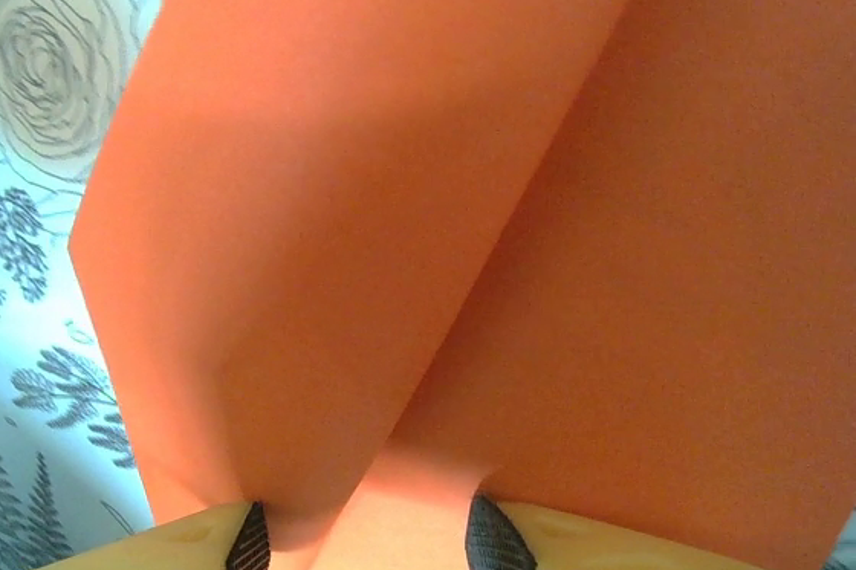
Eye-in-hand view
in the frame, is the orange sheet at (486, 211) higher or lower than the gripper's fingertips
In the frame, the orange sheet at (486, 211) appears higher than the gripper's fingertips.

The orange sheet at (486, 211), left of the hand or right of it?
Horizontally, the orange sheet is offset from the gripper to the right.

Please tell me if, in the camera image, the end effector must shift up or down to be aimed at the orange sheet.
In the wrist camera image, pointing straight at the orange sheet requires the gripper to move up.

